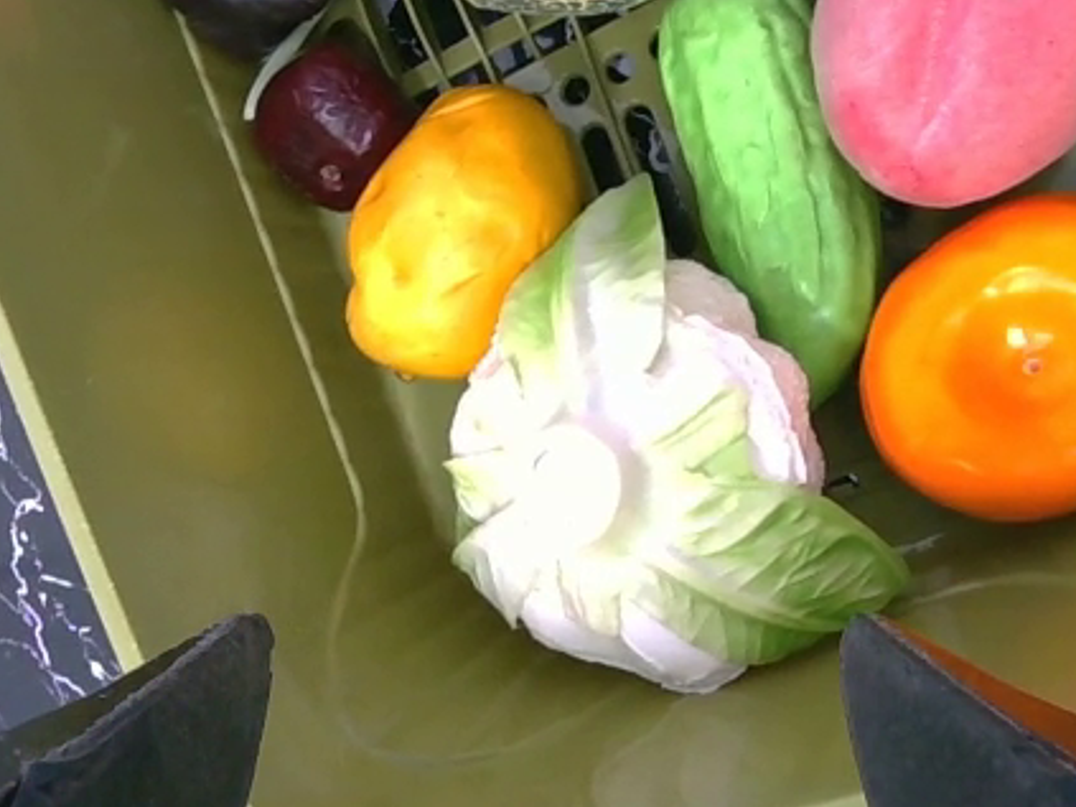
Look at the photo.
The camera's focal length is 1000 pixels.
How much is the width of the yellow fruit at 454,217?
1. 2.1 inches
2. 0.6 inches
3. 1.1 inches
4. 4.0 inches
1

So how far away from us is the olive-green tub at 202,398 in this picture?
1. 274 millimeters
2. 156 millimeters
1

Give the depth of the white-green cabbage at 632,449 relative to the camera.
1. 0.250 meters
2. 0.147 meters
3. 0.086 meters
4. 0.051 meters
1

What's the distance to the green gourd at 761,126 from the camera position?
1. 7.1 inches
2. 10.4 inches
2

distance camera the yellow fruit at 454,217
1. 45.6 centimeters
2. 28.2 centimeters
2

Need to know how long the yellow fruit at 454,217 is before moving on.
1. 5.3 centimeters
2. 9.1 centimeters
2

